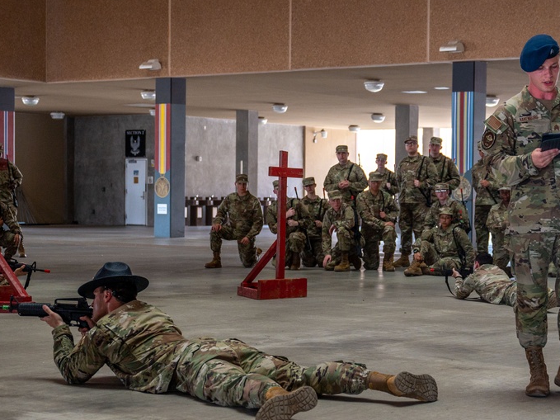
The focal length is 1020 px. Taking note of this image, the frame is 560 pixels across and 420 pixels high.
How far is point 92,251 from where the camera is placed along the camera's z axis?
65.9 feet

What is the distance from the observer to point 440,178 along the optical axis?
17.0 meters

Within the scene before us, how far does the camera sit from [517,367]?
7.35 metres

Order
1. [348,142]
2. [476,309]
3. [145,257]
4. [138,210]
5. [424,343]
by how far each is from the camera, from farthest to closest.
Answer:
[348,142]
[138,210]
[145,257]
[476,309]
[424,343]

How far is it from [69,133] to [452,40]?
20.0m

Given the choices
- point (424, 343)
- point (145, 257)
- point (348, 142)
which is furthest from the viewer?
point (348, 142)

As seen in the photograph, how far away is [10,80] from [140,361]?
61.2 ft

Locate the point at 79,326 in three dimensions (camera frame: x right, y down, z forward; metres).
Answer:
(-1.24, 0.72, 6.31)

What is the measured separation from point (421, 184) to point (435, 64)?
3632mm

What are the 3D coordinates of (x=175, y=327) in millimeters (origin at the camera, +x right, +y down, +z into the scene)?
(-636, 716, 6206)

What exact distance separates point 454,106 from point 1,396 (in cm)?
1434

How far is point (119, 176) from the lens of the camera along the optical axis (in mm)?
34757

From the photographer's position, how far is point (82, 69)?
2374 centimetres

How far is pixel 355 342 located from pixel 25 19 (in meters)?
17.2

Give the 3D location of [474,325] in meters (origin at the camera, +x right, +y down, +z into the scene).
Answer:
(1.84, 1.09, 9.77)

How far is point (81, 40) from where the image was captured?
77.8 ft

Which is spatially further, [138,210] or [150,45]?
[138,210]

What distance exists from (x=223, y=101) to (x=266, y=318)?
19699mm

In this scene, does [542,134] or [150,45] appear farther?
[150,45]

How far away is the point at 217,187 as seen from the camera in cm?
3547

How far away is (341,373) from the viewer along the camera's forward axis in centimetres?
573

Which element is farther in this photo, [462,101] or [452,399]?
[462,101]

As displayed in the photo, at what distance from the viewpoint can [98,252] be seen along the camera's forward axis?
65.1ft
